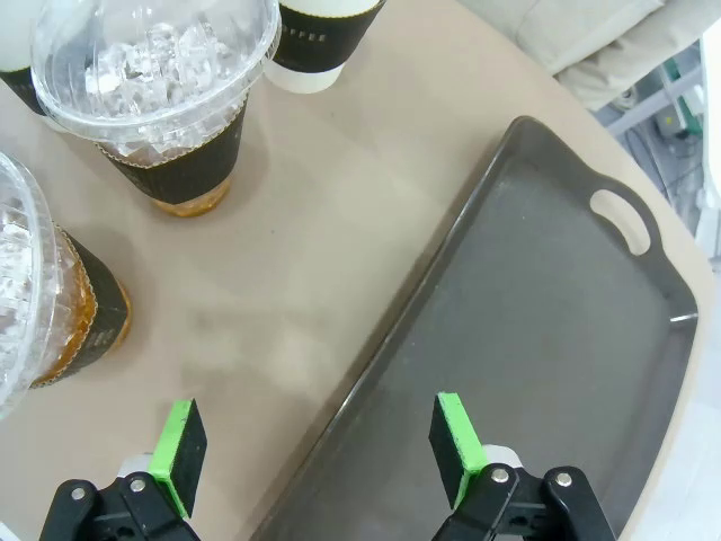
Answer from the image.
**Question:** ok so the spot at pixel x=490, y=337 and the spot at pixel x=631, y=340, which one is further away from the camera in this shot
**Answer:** the spot at pixel x=631, y=340

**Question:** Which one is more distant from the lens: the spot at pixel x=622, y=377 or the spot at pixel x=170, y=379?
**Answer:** the spot at pixel x=622, y=377

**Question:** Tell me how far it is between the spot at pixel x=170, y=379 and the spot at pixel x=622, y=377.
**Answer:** 14.3 inches

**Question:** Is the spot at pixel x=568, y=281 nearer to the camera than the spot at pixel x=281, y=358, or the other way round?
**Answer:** the spot at pixel x=281, y=358

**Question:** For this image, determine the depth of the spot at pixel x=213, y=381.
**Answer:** 9.0 inches

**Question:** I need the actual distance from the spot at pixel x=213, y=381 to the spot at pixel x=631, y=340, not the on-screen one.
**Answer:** 13.9 inches

